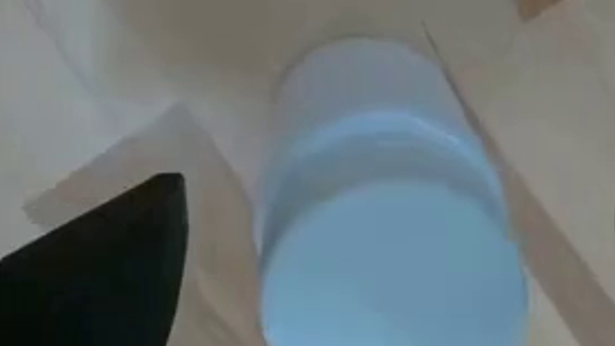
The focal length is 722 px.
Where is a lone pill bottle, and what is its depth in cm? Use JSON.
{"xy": [387, 225], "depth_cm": 9.0}
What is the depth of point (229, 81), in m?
0.157
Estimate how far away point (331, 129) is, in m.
0.108
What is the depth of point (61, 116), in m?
0.159
